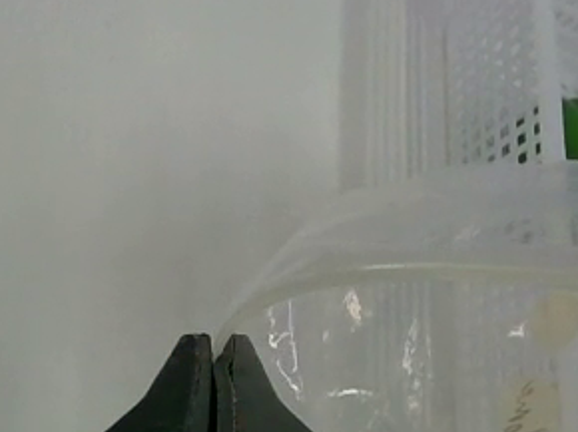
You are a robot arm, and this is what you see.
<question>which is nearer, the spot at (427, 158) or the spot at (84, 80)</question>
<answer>The spot at (84, 80).</answer>
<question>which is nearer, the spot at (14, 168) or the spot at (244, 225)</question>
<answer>The spot at (14, 168).</answer>
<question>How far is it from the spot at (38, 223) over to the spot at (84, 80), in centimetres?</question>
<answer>7.4cm.</answer>
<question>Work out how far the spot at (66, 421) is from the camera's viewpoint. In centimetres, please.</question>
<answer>30.5cm.</answer>
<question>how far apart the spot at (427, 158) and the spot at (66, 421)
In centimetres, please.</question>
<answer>26.3cm.</answer>
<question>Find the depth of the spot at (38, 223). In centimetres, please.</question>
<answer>32.3cm.</answer>
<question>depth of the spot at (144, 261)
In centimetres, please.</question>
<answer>34.6cm.</answer>
